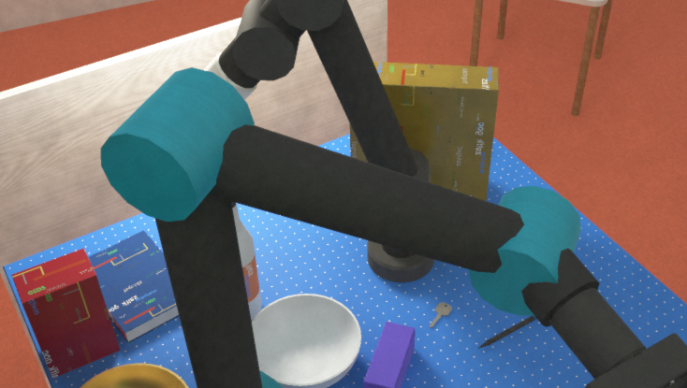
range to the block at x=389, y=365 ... 1.18 m.
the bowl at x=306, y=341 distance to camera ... 1.26 m.
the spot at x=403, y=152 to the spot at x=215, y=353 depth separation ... 0.36 m.
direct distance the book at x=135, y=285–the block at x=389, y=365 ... 0.41 m.
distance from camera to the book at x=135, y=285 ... 1.33 m.
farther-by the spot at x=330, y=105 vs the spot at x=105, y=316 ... 0.68 m.
